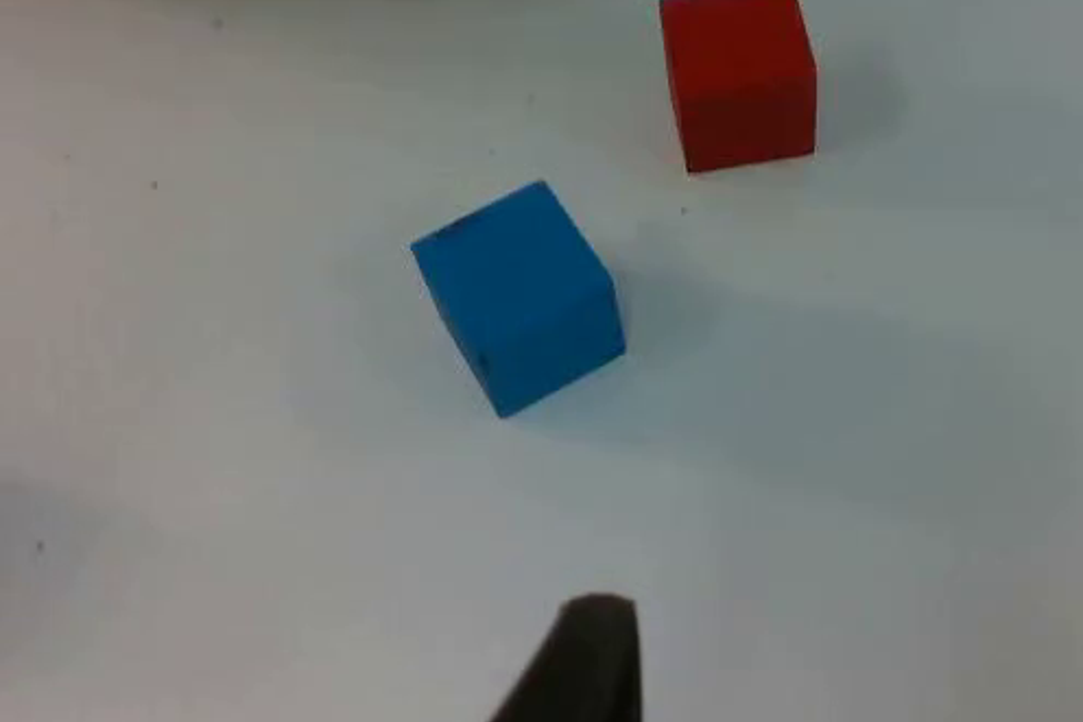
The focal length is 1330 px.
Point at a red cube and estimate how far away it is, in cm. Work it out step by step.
Position in the image: (739, 57)
Edges: (672, 85), (816, 61)
Span in the image = sqrt((816 - 672)^2 + (85 - 61)^2) = 146 px
Real span: about 5.1 cm
Depth = focal length * real span / span in the image = 1330 * 5.1 / 146 = 46.5 cm
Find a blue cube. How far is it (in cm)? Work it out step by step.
Position in the image: (520, 291)
Edges: (478, 210), (572, 380)
Span in the image = sqrt((572 - 478)^2 + (380 - 210)^2) = 194 px
Real span: about 6.5 cm
Depth = focal length * real span / span in the image = 1330 * 6.5 / 194 = 44.6 cm
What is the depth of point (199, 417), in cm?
45.7
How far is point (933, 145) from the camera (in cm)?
50.1
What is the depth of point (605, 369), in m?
0.459
